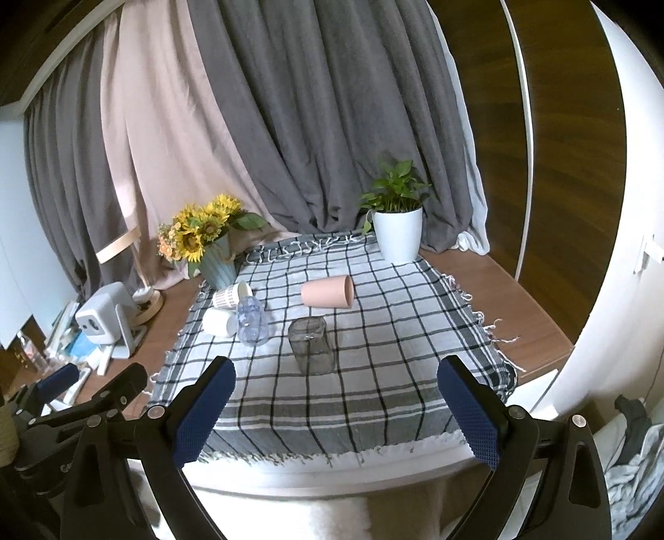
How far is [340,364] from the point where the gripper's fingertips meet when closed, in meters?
0.340

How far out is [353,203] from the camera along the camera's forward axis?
0.768 m

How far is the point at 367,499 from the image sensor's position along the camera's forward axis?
2.420 ft

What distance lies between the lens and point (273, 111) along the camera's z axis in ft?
1.961

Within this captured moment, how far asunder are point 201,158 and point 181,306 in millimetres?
485

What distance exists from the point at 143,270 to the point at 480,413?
1.084 metres

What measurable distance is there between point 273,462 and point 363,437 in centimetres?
23.9

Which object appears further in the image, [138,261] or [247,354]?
[138,261]

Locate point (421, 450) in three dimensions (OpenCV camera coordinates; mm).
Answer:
(181, 344, 434)

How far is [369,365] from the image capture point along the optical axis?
43.8cm

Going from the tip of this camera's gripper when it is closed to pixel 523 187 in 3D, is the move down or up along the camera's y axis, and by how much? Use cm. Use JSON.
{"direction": "up", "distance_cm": 26.3}

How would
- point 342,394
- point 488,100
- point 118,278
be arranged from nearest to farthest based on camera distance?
point 342,394, point 488,100, point 118,278

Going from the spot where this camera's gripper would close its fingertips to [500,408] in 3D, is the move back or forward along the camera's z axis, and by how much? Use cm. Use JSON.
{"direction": "back", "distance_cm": 6.2}

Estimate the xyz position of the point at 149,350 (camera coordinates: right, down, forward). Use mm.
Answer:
(-522, 182, 563)

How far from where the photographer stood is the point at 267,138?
2.068 feet

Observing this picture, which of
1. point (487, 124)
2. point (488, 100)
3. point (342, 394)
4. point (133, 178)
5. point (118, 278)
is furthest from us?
point (118, 278)

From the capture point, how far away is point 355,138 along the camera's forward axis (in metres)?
0.699

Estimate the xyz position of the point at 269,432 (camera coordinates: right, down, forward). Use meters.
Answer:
(-0.109, 0.244, 0.368)

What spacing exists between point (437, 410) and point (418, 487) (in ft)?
2.407

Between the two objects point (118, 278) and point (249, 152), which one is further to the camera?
point (118, 278)

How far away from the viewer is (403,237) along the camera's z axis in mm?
653

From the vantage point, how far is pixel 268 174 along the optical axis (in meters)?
0.718

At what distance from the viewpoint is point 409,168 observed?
630mm

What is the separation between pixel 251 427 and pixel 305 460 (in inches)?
6.68

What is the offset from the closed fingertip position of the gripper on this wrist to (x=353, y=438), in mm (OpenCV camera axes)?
(29, 220, 247)

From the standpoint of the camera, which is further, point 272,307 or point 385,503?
point 385,503

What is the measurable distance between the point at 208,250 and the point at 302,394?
50.1 centimetres
